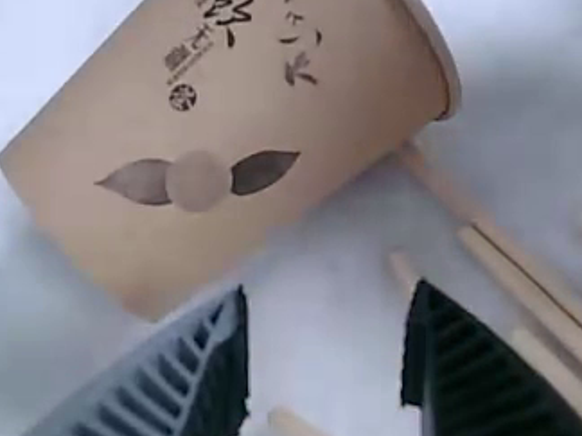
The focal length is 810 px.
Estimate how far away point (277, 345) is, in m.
0.173
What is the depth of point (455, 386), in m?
0.107
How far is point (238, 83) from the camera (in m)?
0.144
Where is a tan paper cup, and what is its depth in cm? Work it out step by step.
Pixel: (284, 60)
Endpoints: (131, 15), (325, 197)
Size in pixels = √((325 − 131)² + (197 − 15)²) = 266 px
Actual size ≈ 5.1 cm
Depth = focal length × actual size ÷ size in pixels = 810 × 5.1 ÷ 266 = 15.5 cm
